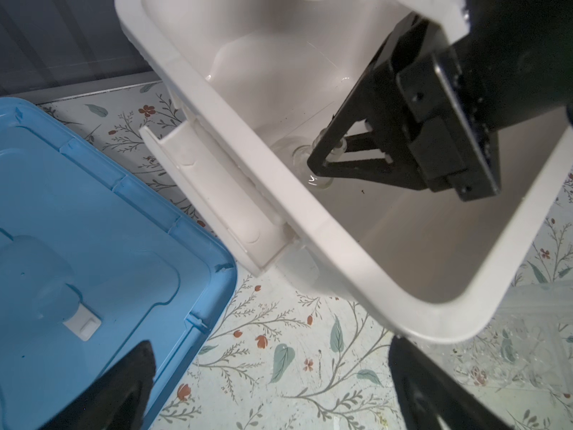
Does the spot at (499,121) lie beyond 30 centimetres of the camera?
No
Could you figure out which of the spot at (469,407) and the spot at (122,220) is farther away?
The spot at (122,220)
Camera-wise, the spot at (440,138) or the spot at (21,373), which is closer?
The spot at (440,138)
How far away from the viewer does the spot at (205,121) sit? Roughly is fine.
11 centimetres
Estimate the camera's range to the spot at (34,333). Roughly is fine.
19 centimetres
